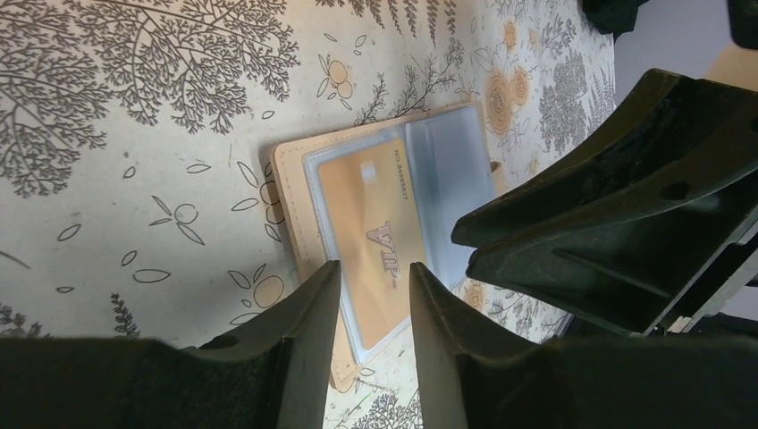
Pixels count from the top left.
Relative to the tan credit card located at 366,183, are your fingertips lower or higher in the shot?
lower

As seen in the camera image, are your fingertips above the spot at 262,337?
yes

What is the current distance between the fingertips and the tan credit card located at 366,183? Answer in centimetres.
3.9 centimetres

